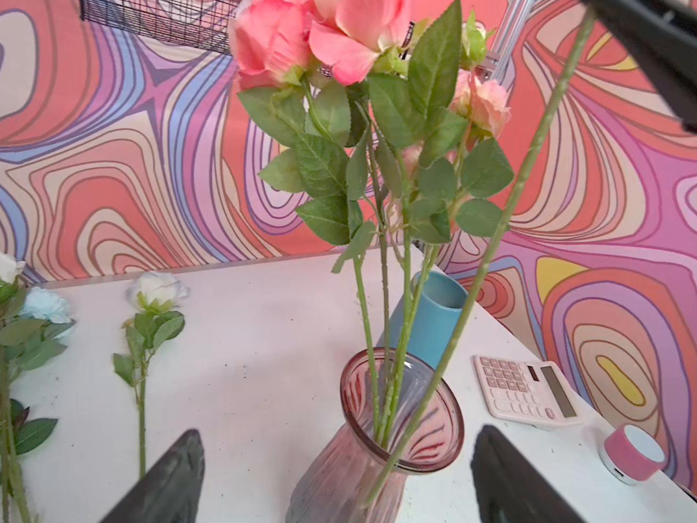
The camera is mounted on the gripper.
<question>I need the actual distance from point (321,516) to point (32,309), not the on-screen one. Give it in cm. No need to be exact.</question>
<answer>40</answer>
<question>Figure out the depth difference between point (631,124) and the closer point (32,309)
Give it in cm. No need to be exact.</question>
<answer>21</answer>
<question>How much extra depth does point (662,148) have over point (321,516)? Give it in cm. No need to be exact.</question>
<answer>29</answer>
